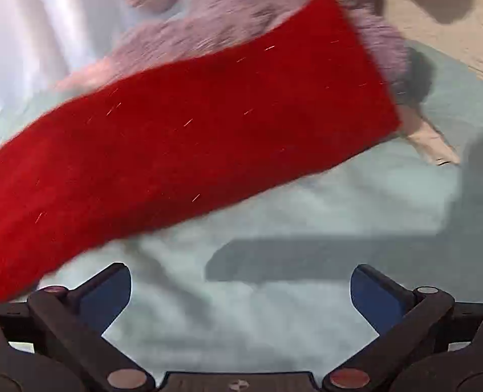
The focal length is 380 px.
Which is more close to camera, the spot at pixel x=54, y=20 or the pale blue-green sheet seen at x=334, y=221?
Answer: The pale blue-green sheet seen at x=334, y=221.
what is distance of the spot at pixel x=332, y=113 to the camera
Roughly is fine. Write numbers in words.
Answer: Twenty-two centimetres.
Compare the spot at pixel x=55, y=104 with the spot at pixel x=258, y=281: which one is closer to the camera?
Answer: The spot at pixel x=258, y=281.
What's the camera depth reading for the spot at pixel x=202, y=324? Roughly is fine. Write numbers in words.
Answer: Sixteen centimetres.
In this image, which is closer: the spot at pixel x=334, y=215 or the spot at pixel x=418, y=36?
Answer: The spot at pixel x=334, y=215.
